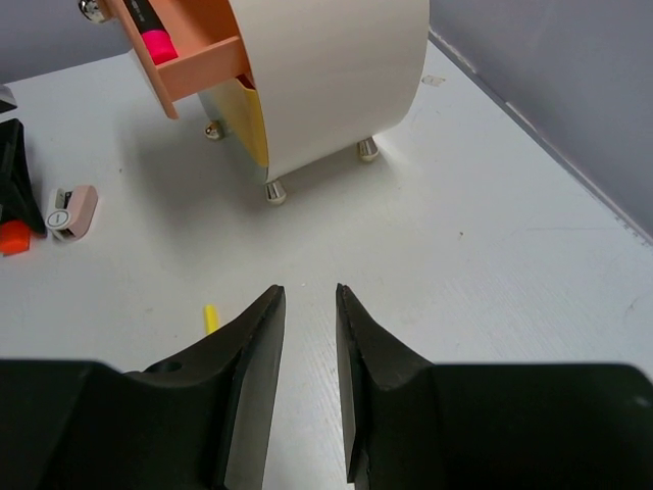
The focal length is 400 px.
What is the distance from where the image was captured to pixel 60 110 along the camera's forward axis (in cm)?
55.2

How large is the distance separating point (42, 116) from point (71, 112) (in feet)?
0.13

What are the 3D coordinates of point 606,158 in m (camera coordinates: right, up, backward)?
(0.330, 0.109, -0.466)

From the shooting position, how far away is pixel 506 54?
0.55 meters

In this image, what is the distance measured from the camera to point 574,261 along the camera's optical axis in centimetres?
41.4

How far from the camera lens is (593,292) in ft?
1.30

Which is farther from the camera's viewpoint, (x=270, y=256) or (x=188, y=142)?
(x=188, y=142)

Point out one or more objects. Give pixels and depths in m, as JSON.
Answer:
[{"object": "pink-ended marker", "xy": [156, 43], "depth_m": 0.291}]

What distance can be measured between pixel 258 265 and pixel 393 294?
0.461ft

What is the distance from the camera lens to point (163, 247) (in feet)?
1.41

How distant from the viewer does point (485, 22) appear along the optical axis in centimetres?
56.9

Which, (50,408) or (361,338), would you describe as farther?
(361,338)

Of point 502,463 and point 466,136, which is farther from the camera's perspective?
point 466,136

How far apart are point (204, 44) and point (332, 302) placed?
25.0 centimetres

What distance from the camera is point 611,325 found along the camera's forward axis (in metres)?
0.38

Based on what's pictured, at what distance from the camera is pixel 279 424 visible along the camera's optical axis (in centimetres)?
33.3

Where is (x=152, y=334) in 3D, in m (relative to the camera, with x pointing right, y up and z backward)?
(-0.165, -0.079, -0.377)

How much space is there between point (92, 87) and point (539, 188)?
626 millimetres
